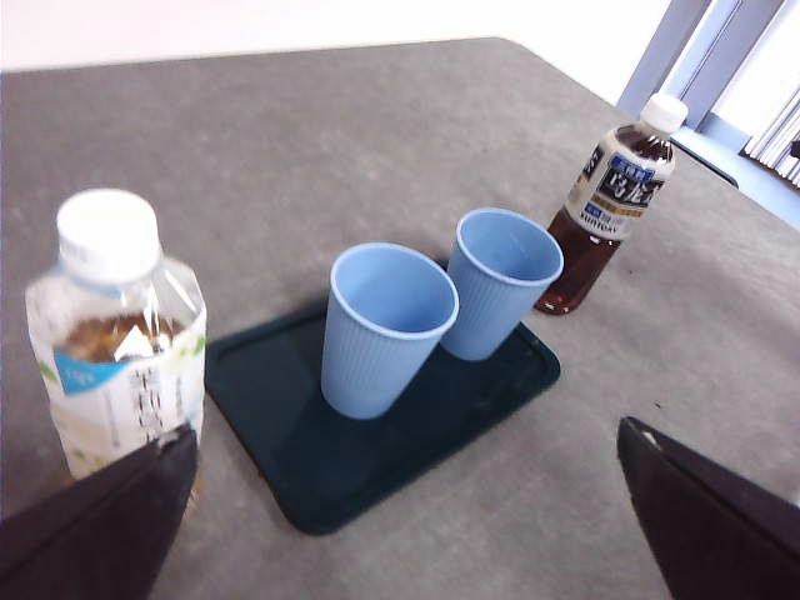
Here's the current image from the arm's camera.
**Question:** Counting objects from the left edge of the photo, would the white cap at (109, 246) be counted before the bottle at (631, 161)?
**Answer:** yes

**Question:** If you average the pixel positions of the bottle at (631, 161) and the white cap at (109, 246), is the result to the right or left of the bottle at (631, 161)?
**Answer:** left

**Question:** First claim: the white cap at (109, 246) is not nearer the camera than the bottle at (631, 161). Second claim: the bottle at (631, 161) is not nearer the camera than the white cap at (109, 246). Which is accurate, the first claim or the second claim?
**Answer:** the second claim

